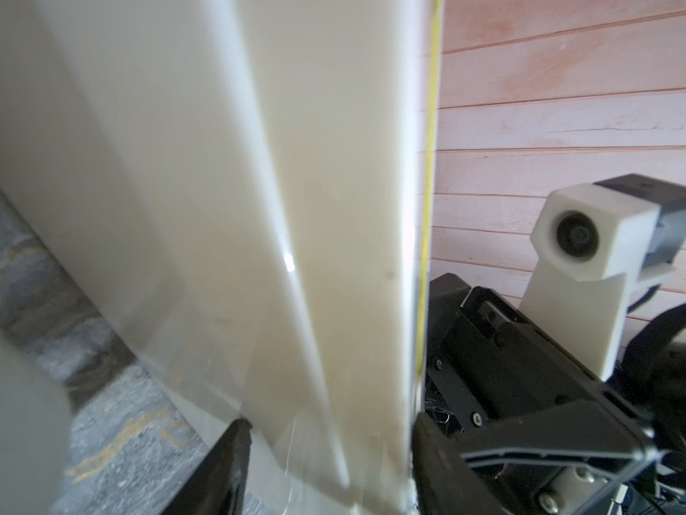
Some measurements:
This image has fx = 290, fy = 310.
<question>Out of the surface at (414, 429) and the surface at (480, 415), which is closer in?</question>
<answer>surface at (414, 429)</answer>
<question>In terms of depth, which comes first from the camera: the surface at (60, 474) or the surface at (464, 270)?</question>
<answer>surface at (60, 474)</answer>
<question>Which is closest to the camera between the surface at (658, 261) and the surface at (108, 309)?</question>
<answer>surface at (108, 309)</answer>
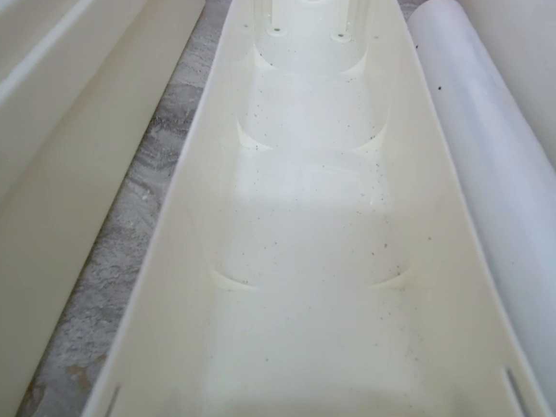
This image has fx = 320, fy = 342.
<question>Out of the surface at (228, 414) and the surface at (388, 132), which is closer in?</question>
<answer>surface at (228, 414)</answer>
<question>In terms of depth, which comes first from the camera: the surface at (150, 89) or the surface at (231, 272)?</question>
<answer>surface at (231, 272)</answer>
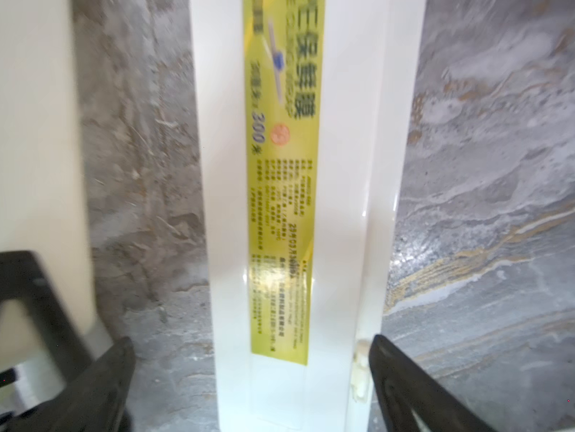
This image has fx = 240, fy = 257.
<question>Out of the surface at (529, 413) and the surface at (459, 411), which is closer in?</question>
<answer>surface at (459, 411)</answer>
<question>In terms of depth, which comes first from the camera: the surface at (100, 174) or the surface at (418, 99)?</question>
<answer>surface at (418, 99)</answer>
